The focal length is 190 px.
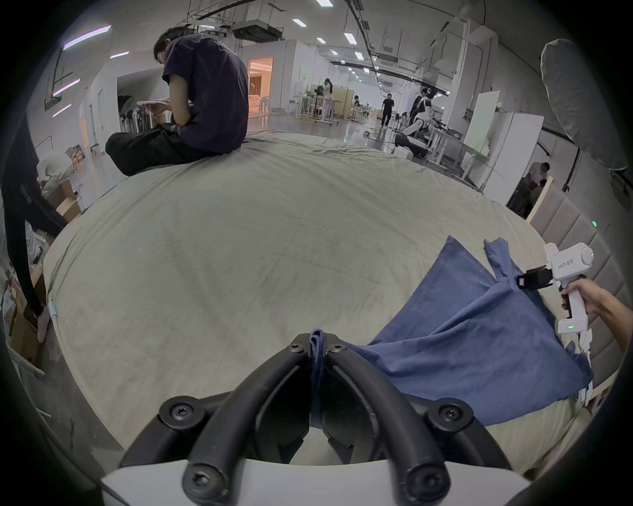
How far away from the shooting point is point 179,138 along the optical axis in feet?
1.49

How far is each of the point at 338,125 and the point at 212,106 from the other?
16.543ft

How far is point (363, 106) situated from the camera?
494.4 cm

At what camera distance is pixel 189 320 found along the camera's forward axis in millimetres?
163

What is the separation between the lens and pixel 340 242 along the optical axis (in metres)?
0.28

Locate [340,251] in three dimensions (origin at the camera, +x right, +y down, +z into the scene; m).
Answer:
(0.034, -0.004, 0.266)

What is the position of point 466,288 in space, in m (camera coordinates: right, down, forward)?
(0.246, 0.057, 0.242)

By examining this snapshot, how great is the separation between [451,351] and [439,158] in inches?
177.83

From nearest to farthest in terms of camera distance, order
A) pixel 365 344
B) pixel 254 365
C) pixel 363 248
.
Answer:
pixel 254 365, pixel 365 344, pixel 363 248

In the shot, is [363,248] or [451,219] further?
[451,219]

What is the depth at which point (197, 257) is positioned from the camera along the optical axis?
0.22 metres

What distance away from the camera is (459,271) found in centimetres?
26.8

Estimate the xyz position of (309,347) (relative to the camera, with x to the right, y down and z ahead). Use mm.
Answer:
(-4, 48, 90)

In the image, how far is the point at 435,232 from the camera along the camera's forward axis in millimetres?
346

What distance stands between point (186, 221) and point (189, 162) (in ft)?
1.40

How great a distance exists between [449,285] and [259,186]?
0.40 meters

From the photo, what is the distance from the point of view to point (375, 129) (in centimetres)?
459.5

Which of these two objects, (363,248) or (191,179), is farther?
(191,179)

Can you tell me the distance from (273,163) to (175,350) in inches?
19.45

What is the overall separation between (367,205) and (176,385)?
0.42m

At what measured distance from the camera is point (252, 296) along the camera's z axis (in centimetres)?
19.7

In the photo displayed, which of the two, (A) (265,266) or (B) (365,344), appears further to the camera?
(A) (265,266)

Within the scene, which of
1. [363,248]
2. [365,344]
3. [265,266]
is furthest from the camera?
[363,248]
